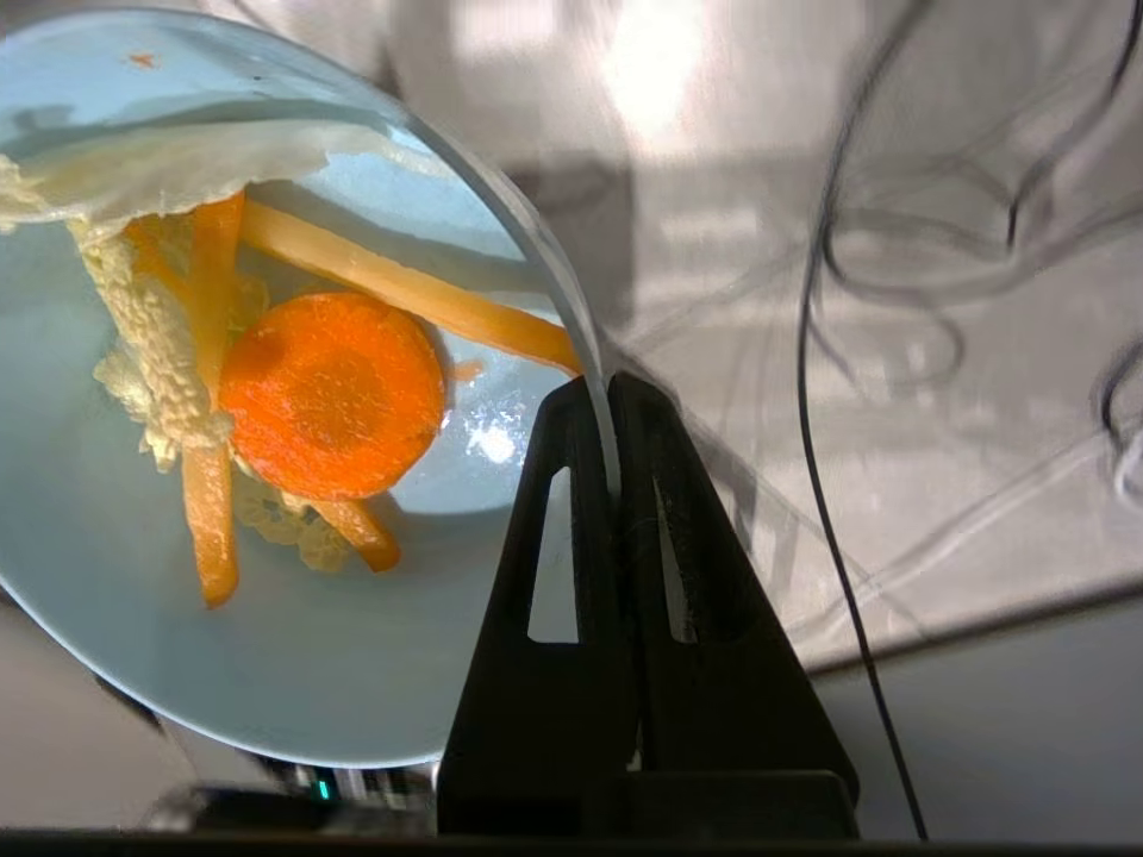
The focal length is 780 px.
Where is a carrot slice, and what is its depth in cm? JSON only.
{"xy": [330, 373], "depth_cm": 11.7}
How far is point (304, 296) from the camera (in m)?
0.116
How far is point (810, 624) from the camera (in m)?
0.873
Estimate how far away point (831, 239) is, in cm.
54.8
